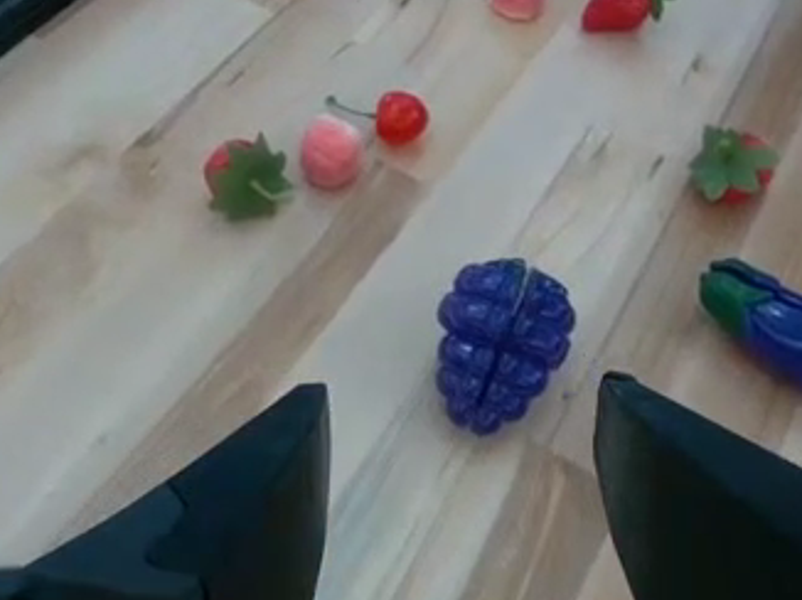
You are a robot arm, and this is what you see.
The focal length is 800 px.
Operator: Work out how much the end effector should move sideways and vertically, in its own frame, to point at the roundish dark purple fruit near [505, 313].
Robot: It's 1.2 in right and 2.1 in down.
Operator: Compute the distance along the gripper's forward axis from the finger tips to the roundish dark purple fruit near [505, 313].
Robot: Roughly 6.4 in ahead of the tips.
